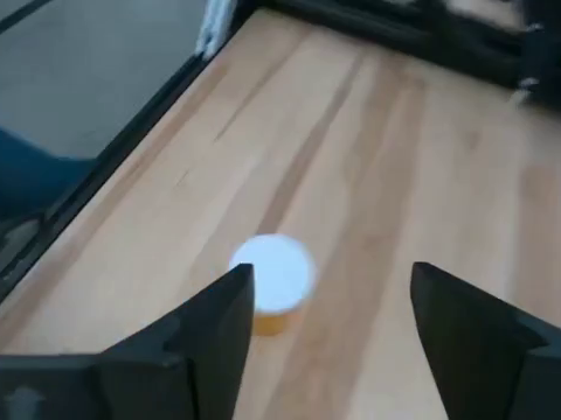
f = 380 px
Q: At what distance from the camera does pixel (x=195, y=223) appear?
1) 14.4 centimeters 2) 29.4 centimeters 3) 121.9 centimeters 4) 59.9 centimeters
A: 2
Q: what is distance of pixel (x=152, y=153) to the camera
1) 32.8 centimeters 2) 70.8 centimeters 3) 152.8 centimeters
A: 1
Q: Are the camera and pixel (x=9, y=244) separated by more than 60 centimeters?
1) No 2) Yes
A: 1
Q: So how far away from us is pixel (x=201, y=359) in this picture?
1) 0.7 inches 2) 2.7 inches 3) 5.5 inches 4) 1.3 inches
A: 2
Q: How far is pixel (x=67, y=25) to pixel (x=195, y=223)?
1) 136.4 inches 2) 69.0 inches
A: 2
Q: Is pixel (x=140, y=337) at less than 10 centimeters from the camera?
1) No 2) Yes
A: 2
